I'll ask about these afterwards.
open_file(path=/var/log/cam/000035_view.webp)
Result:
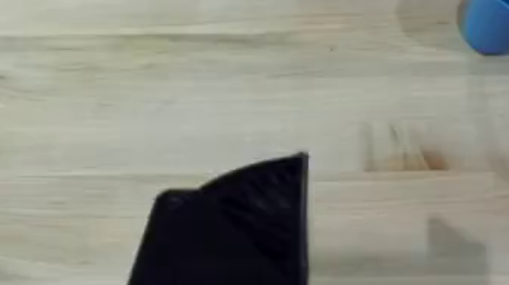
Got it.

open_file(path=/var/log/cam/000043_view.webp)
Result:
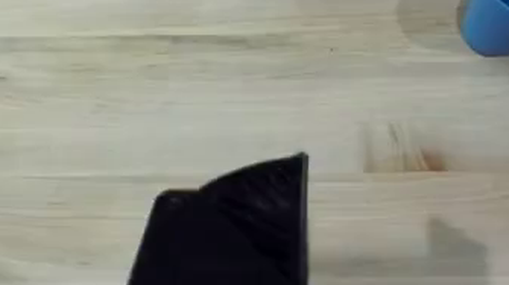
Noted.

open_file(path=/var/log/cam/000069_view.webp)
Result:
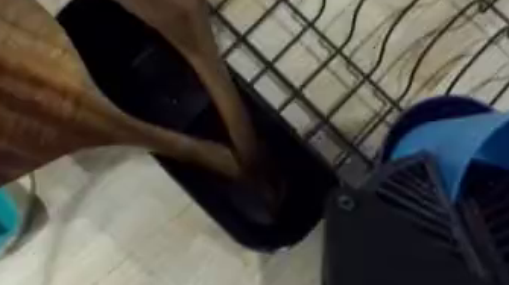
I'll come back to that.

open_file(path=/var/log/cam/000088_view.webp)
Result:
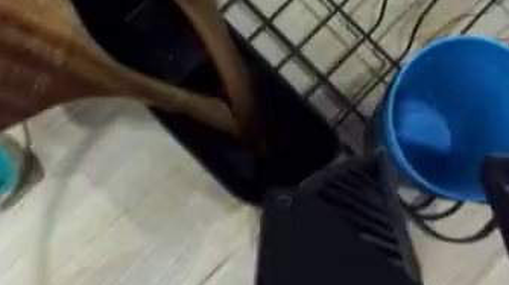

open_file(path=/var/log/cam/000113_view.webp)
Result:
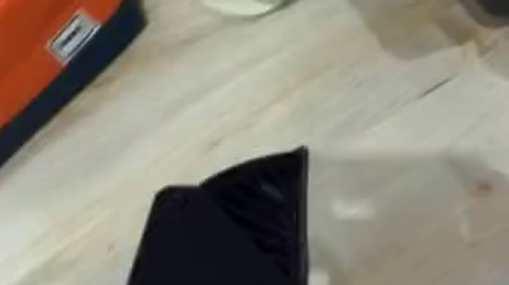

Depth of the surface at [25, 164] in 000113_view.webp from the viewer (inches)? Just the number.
18.0
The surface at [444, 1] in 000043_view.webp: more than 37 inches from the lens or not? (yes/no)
No.
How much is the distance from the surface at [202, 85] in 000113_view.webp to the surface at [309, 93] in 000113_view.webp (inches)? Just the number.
3.4
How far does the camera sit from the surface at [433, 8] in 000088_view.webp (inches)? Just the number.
15.5
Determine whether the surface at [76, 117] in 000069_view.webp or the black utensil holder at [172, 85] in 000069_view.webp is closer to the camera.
surface at [76, 117] in 000069_view.webp
